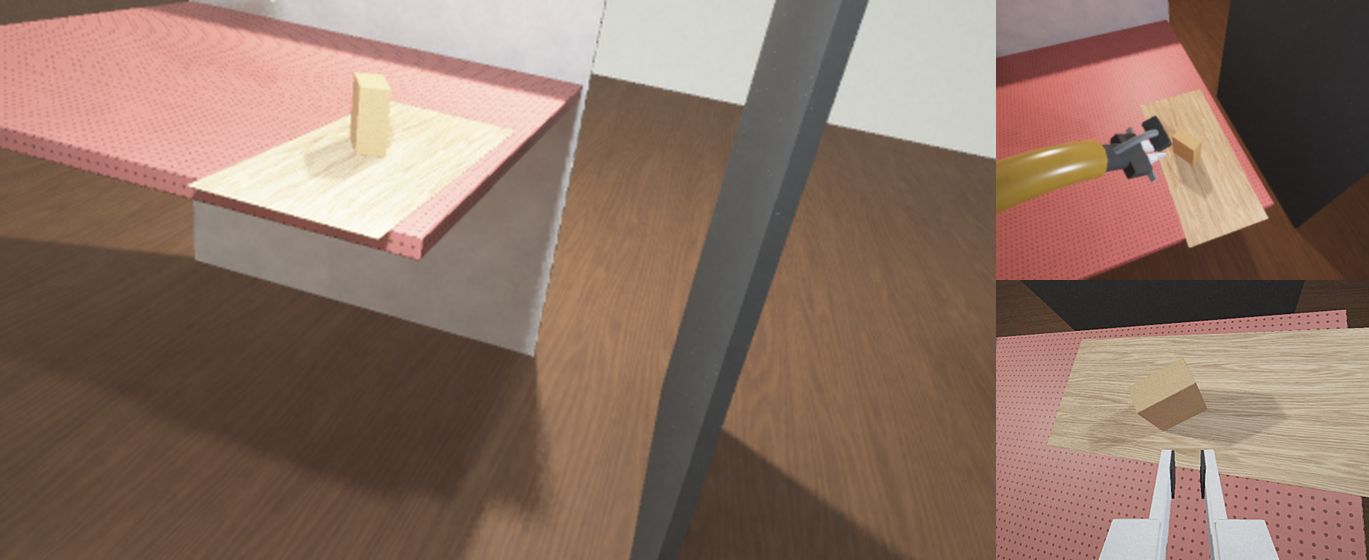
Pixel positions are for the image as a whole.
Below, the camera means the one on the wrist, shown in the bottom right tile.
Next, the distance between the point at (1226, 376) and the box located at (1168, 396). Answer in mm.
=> About 131 mm.
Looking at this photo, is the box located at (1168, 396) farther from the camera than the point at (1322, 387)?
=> No.
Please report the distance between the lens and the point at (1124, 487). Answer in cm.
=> About 31.9 cm.
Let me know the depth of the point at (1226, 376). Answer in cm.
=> Roughly 32.8 cm.
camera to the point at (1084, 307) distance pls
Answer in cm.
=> Maybe 85.0 cm.
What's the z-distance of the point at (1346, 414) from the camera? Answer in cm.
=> 26.8 cm.
